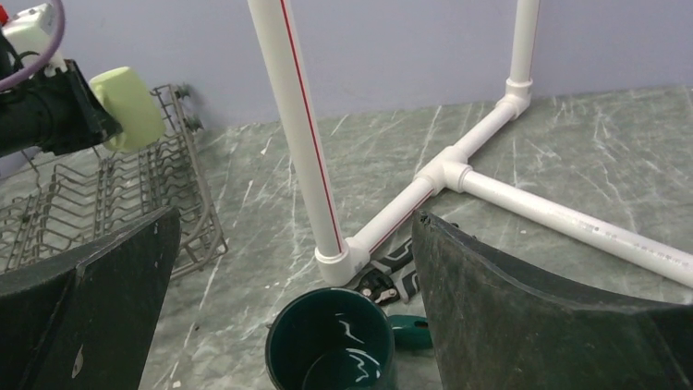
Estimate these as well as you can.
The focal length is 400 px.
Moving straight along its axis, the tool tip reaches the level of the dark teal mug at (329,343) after 2.1 cm.
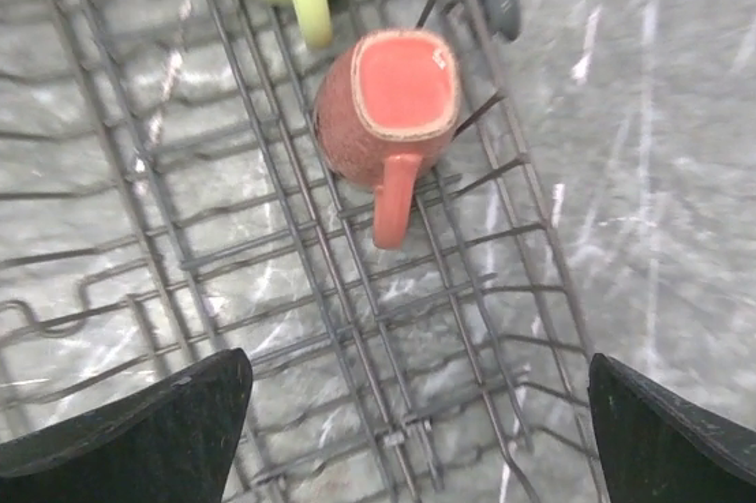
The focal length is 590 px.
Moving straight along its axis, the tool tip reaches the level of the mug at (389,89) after 12.7 cm.
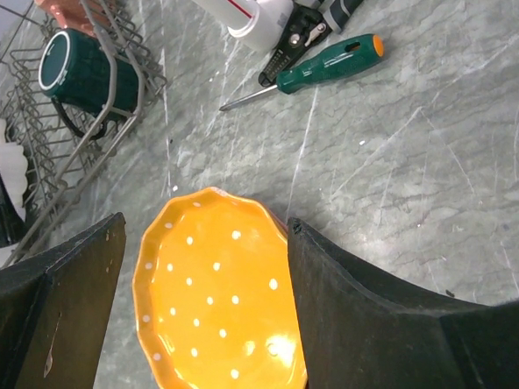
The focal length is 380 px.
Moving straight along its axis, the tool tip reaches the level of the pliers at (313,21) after 23.0 cm.
